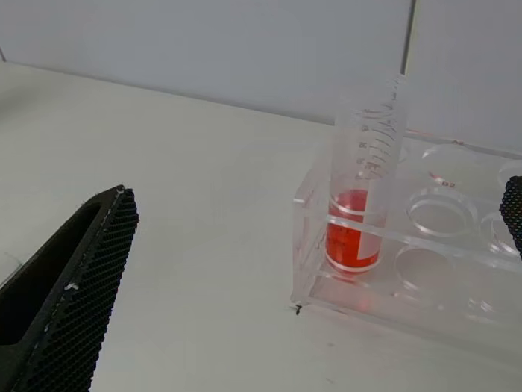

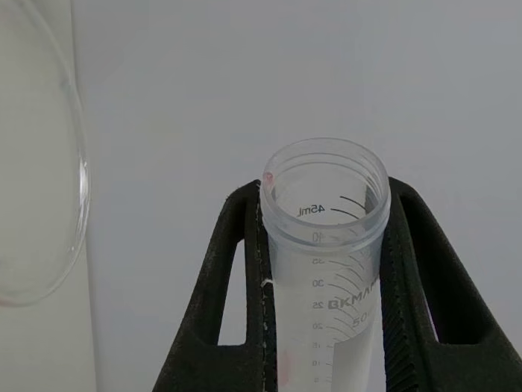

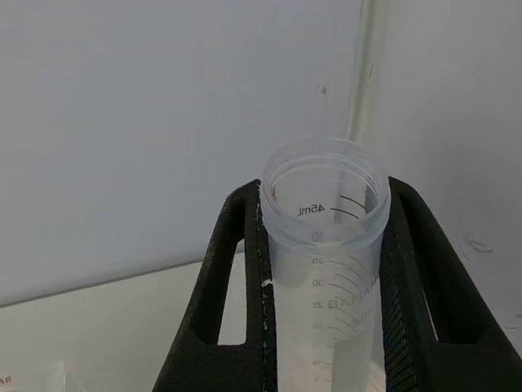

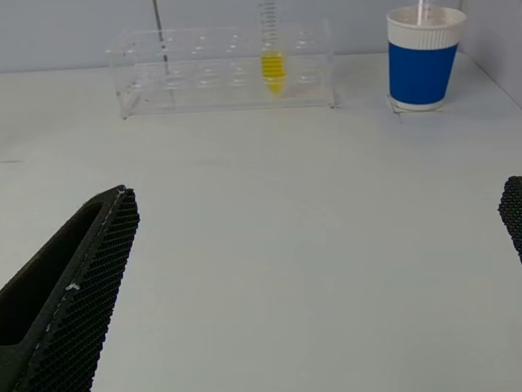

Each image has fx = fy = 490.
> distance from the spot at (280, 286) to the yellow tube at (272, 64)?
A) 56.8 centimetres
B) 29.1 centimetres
B)
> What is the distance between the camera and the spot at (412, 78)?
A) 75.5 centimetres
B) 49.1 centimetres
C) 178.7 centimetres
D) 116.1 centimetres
B)
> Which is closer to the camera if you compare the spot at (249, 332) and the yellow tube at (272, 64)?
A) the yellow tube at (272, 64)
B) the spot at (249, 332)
B)
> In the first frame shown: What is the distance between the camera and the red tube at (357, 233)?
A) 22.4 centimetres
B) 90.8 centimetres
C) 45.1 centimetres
A)
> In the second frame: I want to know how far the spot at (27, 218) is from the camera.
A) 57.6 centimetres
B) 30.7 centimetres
B)
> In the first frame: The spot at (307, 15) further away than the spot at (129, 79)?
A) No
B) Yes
A)
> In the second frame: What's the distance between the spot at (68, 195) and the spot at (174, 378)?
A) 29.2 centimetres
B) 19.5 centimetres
A)
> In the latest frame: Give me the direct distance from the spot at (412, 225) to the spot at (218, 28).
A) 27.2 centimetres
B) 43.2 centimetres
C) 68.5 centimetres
B)
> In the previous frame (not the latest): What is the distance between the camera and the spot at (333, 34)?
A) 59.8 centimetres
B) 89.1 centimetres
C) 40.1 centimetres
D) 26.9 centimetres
D)
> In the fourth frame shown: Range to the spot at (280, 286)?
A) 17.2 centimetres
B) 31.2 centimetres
B)
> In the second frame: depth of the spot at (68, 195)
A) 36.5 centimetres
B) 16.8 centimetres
A)
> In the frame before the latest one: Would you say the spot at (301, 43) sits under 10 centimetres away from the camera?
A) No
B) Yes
A)
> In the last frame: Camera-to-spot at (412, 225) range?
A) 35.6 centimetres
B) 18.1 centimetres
A)
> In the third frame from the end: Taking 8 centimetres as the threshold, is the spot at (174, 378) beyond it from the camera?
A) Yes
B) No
A)
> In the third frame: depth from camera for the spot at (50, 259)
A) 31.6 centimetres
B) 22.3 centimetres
A)
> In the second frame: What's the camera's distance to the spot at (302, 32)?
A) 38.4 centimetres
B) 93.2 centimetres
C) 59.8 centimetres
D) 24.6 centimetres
A)
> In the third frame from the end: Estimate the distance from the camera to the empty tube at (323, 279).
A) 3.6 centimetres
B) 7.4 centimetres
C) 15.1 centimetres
C)
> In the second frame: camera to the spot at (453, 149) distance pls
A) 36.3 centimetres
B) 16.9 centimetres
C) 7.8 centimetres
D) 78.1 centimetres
A)
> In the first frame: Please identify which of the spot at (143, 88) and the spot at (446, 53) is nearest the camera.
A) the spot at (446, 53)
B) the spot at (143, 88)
A)
